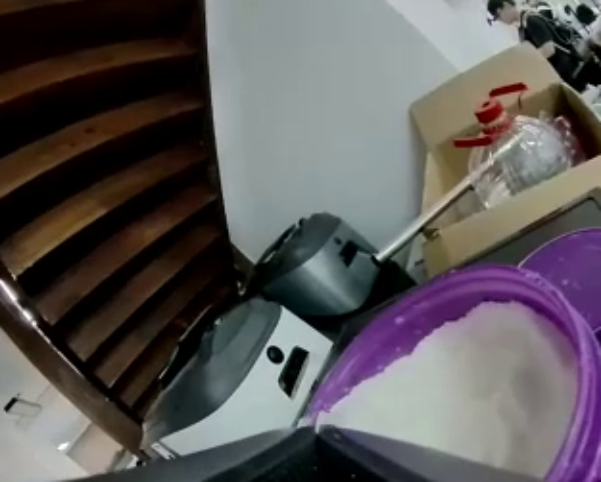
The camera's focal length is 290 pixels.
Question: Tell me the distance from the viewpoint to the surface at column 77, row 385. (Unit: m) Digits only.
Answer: 1.26

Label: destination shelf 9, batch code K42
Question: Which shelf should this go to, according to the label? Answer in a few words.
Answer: Shelf 9

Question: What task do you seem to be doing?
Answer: I seem to be working with the white, grainy contents of a purple container, perhaps to scoop some out.

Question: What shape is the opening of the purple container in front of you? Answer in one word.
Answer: Round

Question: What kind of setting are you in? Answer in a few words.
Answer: Indoors, beside a wooden staircase

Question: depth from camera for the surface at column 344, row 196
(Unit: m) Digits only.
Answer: 1.55

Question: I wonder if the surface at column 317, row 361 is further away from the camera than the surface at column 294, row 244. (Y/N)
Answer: N

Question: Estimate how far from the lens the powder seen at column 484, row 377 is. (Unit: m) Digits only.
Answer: 0.13

